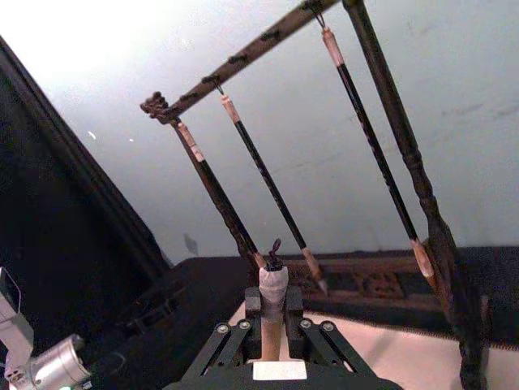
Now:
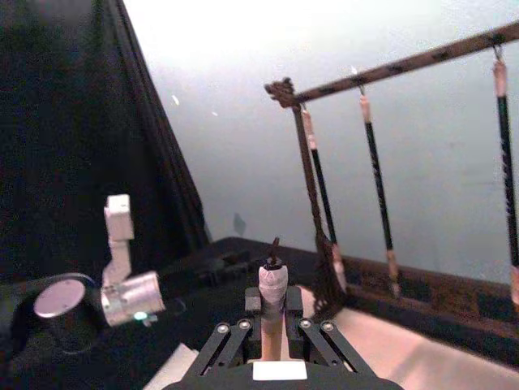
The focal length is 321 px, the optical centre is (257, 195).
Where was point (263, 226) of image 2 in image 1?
[212, 240]
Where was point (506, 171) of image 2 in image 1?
[371, 144]
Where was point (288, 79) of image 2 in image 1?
[158, 93]
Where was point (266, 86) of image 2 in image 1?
[141, 106]
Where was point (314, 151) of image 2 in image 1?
[202, 163]
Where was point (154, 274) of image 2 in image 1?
[70, 340]
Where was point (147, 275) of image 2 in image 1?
[63, 343]
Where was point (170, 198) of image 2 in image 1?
[116, 235]
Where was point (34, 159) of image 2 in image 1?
out of view
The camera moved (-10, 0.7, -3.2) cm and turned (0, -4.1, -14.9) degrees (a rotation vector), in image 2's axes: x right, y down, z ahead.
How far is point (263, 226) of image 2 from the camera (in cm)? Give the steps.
In image 1: (212, 240)
Lens distortion: small
Corrected for the turn = (212, 240) rotated by (0, 4.1, 14.9) degrees = (225, 230)
Parallax in x = 225 - 263 = -38 px
Pixels from centre = 225 - 257 = -32 px
Depth = (focal length * move right - pixels from centre * move ahead) / parallax = (321 * (-10) - (-32) * (-3.2)) / (-38) = (-3210 - 102.4) / (-38) = -3312.4 / (-38) = 87.2 cm
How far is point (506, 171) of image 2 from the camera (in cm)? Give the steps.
In image 1: (371, 144)
Lens distortion: small
Corrected for the turn = (371, 144) rotated by (0, 4.1, 14.9) degrees = (407, 177)
Parallax in x = 407 - 506 = -99 px
Pixels from centre = 407 - 257 = 150 px
Depth = (focal length * move right - pixels from centre * move ahead) / parallax = (321 * (-10) - 150 * (-3.2)) / (-99) = (-3210 - (-480)) / (-99) = -2730 / (-99) = 27.6 cm
